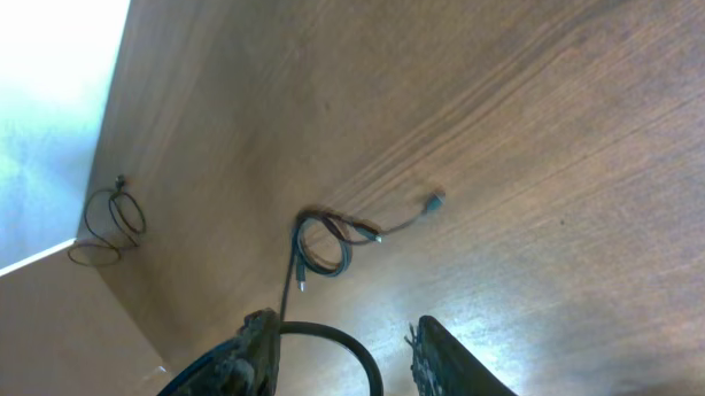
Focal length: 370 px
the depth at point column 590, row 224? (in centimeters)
It's about 30 centimeters away.
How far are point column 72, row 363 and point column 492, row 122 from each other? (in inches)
That's roughly 42 inches.
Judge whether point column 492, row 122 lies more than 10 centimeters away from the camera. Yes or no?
Yes.
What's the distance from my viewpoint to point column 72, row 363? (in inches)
Maybe 35 inches.
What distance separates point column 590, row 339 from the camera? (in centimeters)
Its depth is about 34 centimeters.
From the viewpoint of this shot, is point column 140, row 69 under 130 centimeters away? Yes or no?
Yes.
